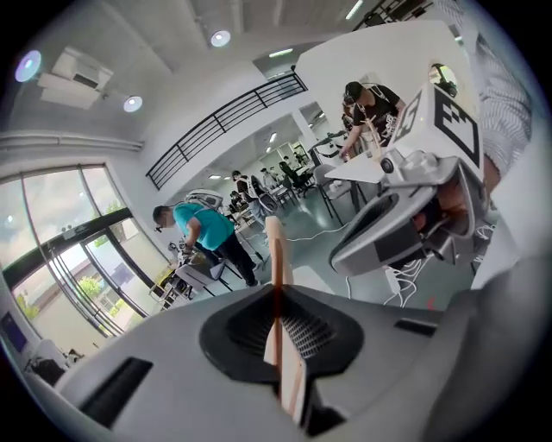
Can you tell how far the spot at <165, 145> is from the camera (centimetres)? Roughly 333.8 centimetres
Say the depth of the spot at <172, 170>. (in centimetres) Roughly 366.2 centimetres
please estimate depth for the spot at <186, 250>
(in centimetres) Roughly 113.2 centimetres
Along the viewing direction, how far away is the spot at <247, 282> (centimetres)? Roughly 155.0 centimetres
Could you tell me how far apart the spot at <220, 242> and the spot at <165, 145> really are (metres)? Roughly 4.732 metres
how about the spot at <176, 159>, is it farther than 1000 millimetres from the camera Yes
